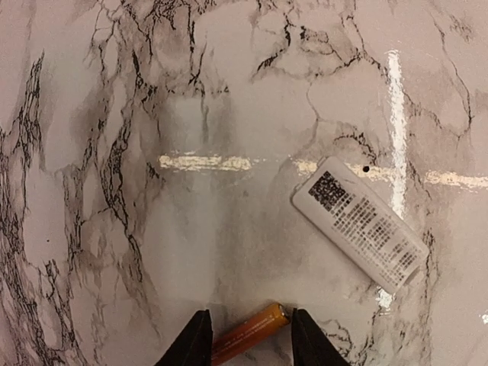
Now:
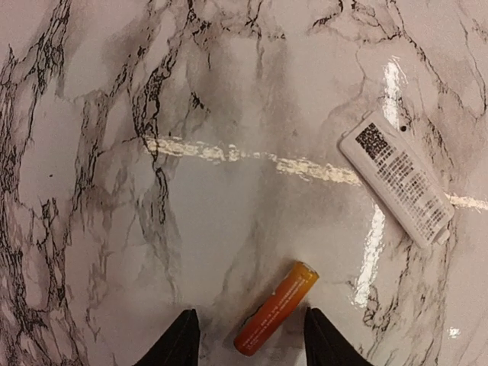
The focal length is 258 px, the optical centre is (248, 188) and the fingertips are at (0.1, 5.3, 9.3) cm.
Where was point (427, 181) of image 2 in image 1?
[393, 225]
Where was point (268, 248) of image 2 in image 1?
[233, 301]
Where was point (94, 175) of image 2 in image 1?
[81, 241]
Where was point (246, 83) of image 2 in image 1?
[194, 147]
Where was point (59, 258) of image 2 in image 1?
[66, 309]
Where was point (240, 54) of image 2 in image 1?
[186, 117]
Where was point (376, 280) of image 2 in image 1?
[346, 323]
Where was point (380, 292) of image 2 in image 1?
[352, 333]
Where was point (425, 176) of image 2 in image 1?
[390, 220]
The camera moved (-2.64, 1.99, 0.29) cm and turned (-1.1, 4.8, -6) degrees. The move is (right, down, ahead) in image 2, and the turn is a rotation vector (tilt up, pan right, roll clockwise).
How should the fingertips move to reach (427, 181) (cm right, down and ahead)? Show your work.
Match in image 1: (393, 225)
Lens distortion: too large to triangulate
Depth by eye ≈ 8.6 cm
Right of the camera ≈ 7.1 cm
Down from the camera ≈ -0.3 cm
Offset = (right, down, depth) - fingertips = (7.1, -0.3, 8.6) - (0.1, 5.3, 9.3) = (7.0, -5.6, -0.7) cm
Between the fingers? no
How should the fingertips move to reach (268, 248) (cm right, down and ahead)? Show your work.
Match in image 1: (233, 301)
Lens distortion: small
With the camera's turn undone = (233, 301) rotated by (1.1, -4.8, 6) degrees = (200, 293)
Shift in x = 200 - 268 = -68 px
Pixels from centre = 200 - 248 = -48 px
Depth = (focal length · move right - pixels from centre · move ahead) / shift = (258 · (-2.64) - (-48) · 0.29) / (-68) = (-681.12 - (-13.92)) / (-68) = -667.2 / (-68) = 9.8 cm
Right of the camera = (x - centre x) · depth / focal length = (268 - 248) · 9.8 / 258 = 0.8 cm
Down from the camera = (y - centre y) · depth / focal length = (248 - 188) · 9.8 / 258 = 2.3 cm
Offset = (right, down, depth) - fingertips = (0.8, 2.3, 9.8) - (0.1, 5.3, 9.3) = (0.7, -3.0, 0.5) cm
Between the fingers? no
